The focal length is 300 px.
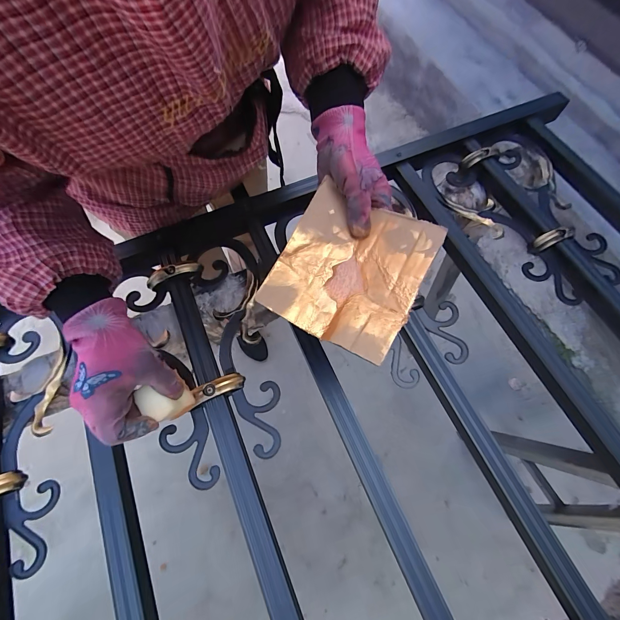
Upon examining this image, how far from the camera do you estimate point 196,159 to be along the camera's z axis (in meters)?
0.36

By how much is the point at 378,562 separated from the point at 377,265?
39.10 inches

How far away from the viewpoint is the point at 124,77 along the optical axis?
0.22 metres

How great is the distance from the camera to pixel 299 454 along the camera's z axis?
1.04 m

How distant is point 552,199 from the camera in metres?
0.49

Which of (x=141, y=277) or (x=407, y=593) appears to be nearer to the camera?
(x=141, y=277)

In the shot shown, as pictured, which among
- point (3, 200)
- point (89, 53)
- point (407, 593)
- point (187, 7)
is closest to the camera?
point (187, 7)

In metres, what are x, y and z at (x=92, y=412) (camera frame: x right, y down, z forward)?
(-0.196, 0.092, 0.273)

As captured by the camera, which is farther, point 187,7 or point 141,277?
point 141,277

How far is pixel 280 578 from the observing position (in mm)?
307

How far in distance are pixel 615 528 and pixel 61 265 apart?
1.00 m

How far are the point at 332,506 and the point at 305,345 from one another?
0.82m

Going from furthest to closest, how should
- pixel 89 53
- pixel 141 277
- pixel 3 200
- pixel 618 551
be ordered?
pixel 618 551
pixel 141 277
pixel 3 200
pixel 89 53

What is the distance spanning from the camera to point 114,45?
0.20 m

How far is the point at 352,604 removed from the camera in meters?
0.91

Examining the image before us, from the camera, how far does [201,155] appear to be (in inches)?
14.08

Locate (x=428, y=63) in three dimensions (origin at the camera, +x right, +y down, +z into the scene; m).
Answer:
(0.540, -1.117, 1.375)

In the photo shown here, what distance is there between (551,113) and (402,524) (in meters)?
0.72

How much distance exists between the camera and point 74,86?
0.21m

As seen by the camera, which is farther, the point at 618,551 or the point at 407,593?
the point at 618,551

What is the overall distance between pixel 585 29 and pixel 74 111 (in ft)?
5.91

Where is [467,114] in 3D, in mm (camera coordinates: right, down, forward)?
(650, -805, 1248)

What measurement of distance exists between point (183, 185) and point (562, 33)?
161.5 cm
